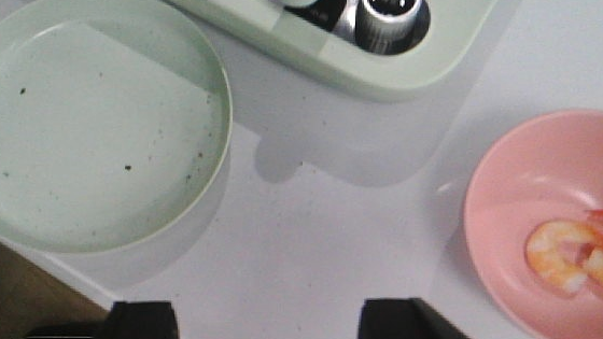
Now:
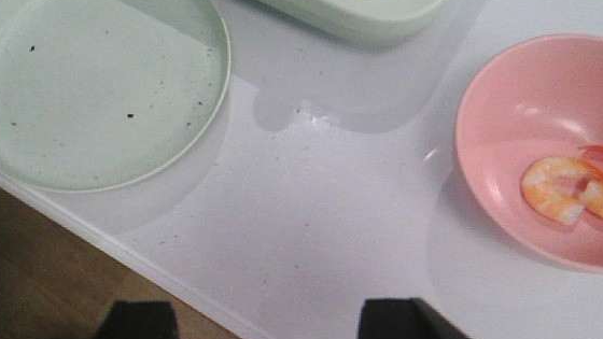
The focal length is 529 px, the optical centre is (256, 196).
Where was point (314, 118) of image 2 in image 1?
[317, 170]
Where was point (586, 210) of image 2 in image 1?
[589, 278]
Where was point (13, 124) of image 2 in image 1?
[6, 174]
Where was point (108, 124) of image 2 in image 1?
[105, 176]
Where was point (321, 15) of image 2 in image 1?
[327, 73]
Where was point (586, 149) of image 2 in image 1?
[591, 212]
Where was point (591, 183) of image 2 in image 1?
[595, 251]
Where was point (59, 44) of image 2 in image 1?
[52, 86]
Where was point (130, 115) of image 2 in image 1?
[128, 167]
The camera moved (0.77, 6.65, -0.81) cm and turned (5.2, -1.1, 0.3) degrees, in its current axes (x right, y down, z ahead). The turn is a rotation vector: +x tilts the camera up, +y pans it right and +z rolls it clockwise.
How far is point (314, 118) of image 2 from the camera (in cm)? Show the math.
In image 1: (317, 170)
Lens distortion: small
With the camera's turn undone = (317, 170) rotated by (-5.2, 1.1, -0.3) degrees = (327, 218)
Parallax in y = 218 − 118 = 100 px
Pixels from centre = 218 − 196 = 22 px
Depth = (focal length × move down − pixels from centre × move ahead) ÷ parallax = (529 × 6.65 − 22 × (-0.81)) ÷ 100 = (3517.85 − (-17.82)) ÷ 100 = 3535.67 ÷ 100 = 35.4 cm
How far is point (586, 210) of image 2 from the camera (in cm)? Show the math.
In image 1: (589, 278)
Lens distortion: small
With the camera's turn undone = (589, 278) rotated by (-5.2, 1.1, -0.3) degrees = (610, 328)
Parallax in y = 328 − 210 = 118 px
Pixels from centre = 328 − 196 = 132 px
Depth = (focal length × move down − pixels from centre × move ahead) ÷ parallax = (529 × 6.65 − 132 × (-0.81)) ÷ 118 = (3517.85 − (-106.92)) ÷ 118 = 3624.77 ÷ 118 = 30.7 cm
